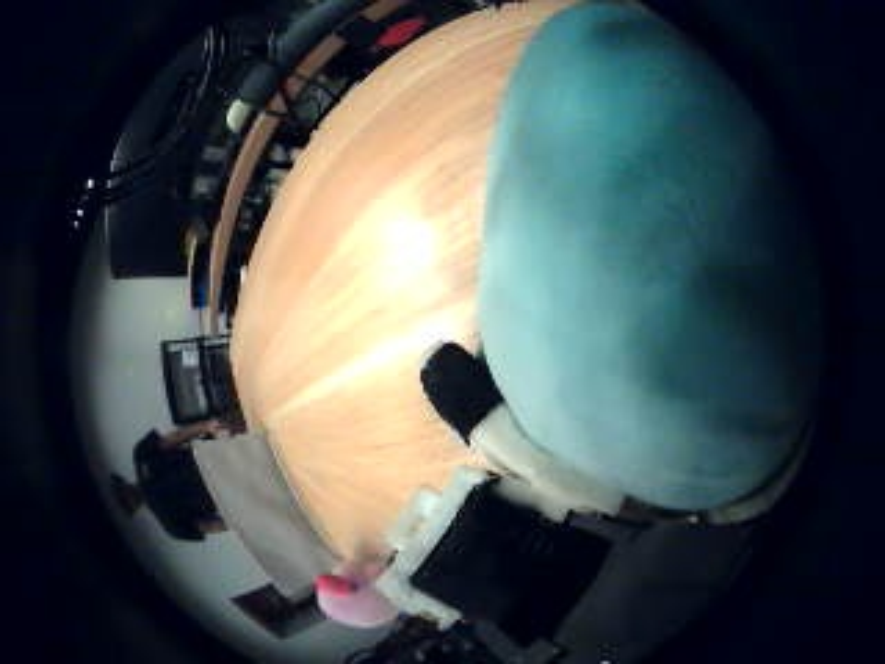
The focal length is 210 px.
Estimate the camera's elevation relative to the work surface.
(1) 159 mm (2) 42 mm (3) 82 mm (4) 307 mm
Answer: (3) 82 mm
